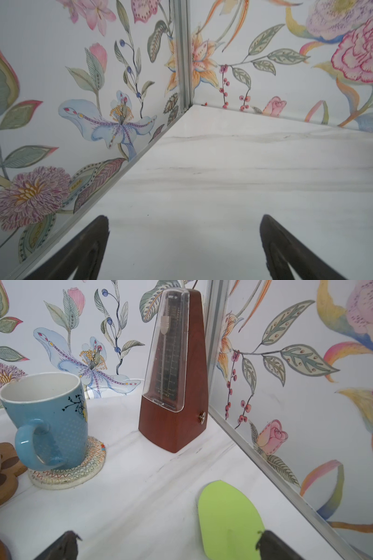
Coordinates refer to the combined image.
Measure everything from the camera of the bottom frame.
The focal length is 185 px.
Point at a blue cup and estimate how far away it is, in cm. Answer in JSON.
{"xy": [49, 423], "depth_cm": 19.7}
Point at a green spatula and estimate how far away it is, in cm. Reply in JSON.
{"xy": [229, 525], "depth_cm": 20.4}
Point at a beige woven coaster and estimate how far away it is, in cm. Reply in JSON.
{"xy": [69, 474], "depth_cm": 24.9}
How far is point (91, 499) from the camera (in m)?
0.228
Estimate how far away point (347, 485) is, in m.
0.237
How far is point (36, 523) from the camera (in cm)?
20.2
